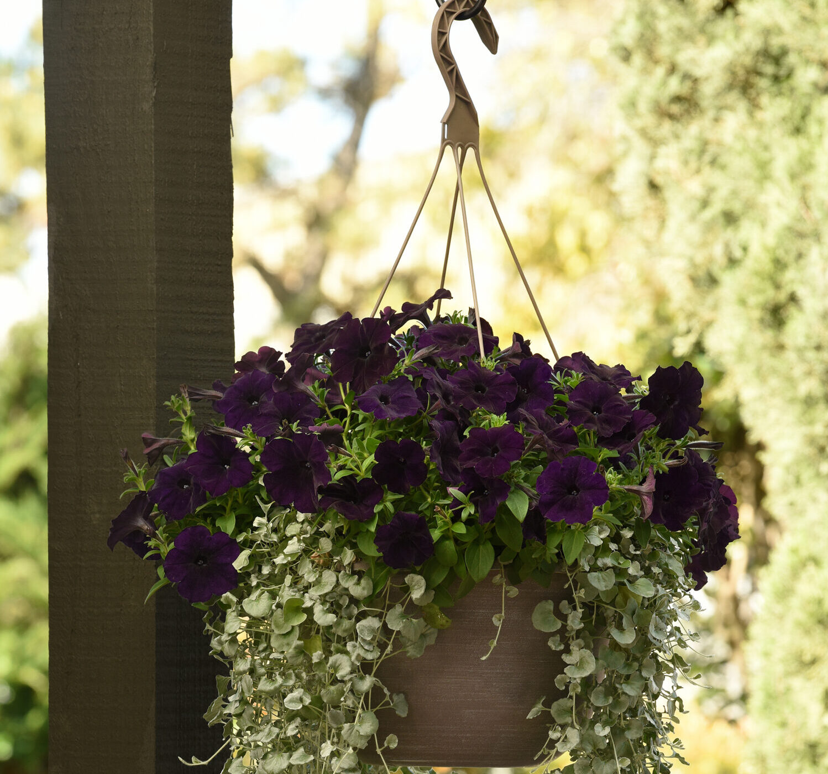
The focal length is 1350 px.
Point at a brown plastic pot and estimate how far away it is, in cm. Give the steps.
Pixel: (473, 685)
Edges: (405, 765), (565, 576)
Size in pixels = sqrt((565 - 405)**2 + (765 - 576)**2) = 248 px
Real size ~ 19.7 cm
Depth = focal length * real size / size in pixels = 1350 * 19.7 / 248 = 107.2 cm
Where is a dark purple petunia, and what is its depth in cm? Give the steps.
Pixel: (597, 370)
Edges: (558, 360), (637, 380)
Size in pixels = sqrt((637 - 558)**2 + (380 - 360)**2) = 81 px
Real size ~ 7.1 cm
Depth = focal length * real size / size in pixels = 1350 * 7.1 / 81 = 118.3 cm
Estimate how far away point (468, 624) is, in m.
1.075
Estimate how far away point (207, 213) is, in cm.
127.0
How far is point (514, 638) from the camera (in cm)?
108.7
